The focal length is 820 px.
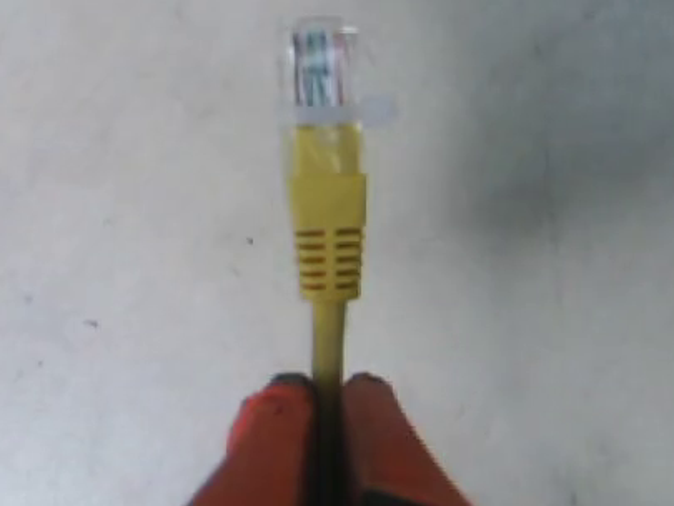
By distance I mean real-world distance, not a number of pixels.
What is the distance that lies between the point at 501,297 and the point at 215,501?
97 mm

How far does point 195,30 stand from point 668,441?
126mm

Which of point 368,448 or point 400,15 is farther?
point 400,15

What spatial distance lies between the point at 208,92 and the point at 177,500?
8.6cm

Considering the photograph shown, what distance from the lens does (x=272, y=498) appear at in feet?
0.273

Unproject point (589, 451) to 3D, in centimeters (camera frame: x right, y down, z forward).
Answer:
(5.2, 4.1, 17.2)

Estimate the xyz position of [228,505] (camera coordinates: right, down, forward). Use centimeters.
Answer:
(-1.1, 2.5, 8.1)

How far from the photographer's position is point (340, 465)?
4.06 inches

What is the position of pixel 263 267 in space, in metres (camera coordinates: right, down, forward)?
(-0.015, 0.003, 0.166)

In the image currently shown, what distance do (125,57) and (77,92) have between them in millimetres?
12

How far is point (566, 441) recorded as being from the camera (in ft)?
0.563

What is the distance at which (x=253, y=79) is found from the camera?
0.523 feet

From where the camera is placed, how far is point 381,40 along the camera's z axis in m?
0.157

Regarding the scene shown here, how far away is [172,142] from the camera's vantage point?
0.162m

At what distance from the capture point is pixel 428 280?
0.166 m

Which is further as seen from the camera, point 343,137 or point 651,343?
point 651,343

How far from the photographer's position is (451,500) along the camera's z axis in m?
0.085

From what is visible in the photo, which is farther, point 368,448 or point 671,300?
point 671,300

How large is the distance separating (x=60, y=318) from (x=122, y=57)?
0.180ft

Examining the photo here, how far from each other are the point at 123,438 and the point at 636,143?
12.0cm

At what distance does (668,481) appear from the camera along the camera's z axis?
17.3 cm
